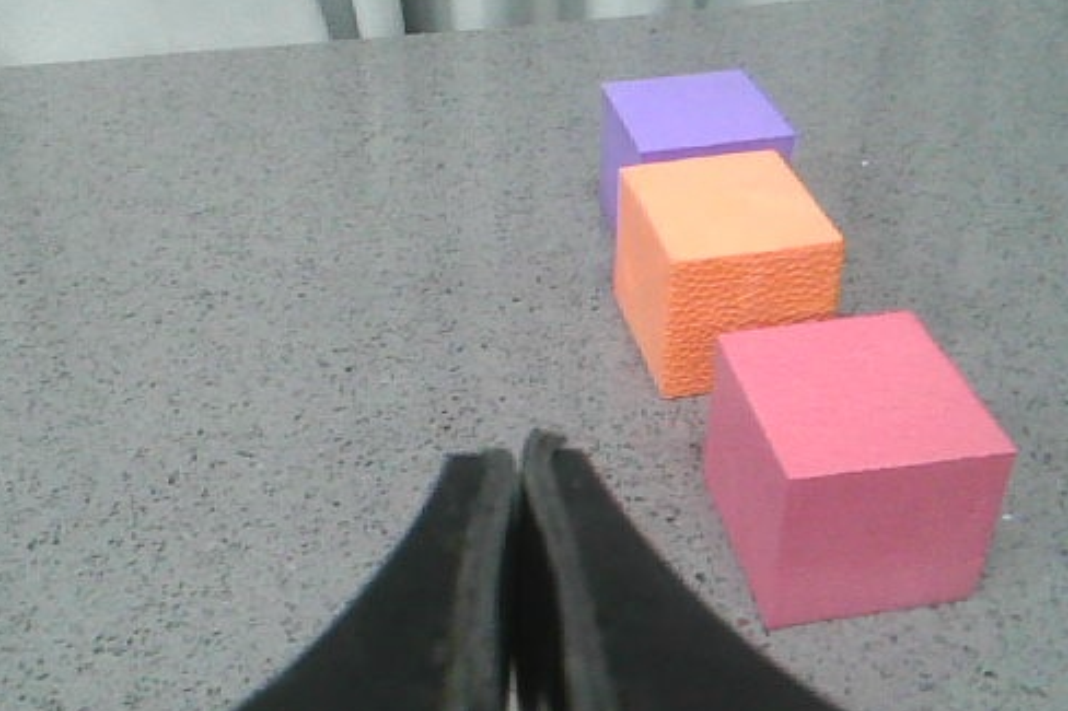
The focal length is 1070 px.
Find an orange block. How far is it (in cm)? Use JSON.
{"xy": [727, 246], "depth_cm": 34.6}
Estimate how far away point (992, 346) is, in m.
0.392
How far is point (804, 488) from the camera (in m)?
0.267
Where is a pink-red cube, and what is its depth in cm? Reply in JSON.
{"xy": [858, 464], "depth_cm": 26.6}
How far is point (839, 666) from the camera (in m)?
0.288
